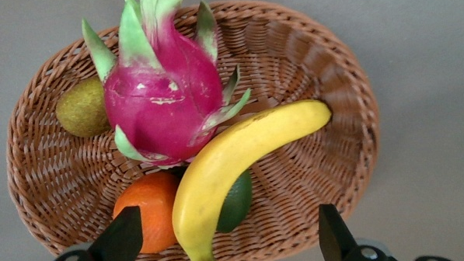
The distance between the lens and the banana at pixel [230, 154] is 9 inches.
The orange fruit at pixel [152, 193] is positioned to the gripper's left.
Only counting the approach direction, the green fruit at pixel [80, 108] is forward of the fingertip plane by 4 inches.
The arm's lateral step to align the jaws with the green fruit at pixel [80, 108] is 5 inches left.
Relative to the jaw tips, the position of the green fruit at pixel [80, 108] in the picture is higher.
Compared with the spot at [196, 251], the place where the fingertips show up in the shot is higher.
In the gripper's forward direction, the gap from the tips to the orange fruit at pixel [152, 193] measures 4 inches.
